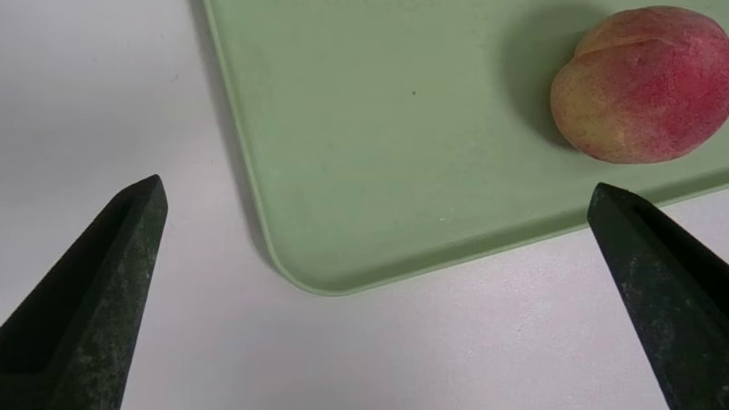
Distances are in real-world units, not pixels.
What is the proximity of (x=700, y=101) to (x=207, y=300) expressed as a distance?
0.23 m

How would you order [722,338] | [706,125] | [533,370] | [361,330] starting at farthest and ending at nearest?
[533,370]
[361,330]
[706,125]
[722,338]

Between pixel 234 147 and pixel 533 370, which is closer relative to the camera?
pixel 234 147

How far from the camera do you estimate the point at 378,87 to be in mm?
282

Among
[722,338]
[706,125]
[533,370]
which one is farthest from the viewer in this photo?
[533,370]

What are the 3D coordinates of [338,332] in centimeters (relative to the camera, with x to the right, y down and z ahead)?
(-1.4, 6.6, 29.3)

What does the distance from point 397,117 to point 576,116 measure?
0.08 m

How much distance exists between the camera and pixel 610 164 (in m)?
0.31

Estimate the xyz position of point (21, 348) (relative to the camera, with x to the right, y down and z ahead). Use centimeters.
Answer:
(-4.8, 2.0, 7.6)

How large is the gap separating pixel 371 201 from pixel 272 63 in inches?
3.25

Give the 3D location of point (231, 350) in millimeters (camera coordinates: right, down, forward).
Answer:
(-67, 73, 282)

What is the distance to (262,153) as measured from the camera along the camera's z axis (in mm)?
273

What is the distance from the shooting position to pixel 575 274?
318 millimetres

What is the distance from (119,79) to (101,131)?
2.5cm

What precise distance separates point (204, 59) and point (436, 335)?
18.3cm

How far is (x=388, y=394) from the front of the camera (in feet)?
0.99

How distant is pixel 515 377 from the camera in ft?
1.04

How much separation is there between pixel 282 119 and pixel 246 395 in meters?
0.14

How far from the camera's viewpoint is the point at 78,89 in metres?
0.26

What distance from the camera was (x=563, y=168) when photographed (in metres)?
0.31

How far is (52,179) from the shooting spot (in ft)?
0.84

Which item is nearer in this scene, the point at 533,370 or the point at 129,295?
the point at 129,295

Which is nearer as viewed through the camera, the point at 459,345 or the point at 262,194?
the point at 262,194
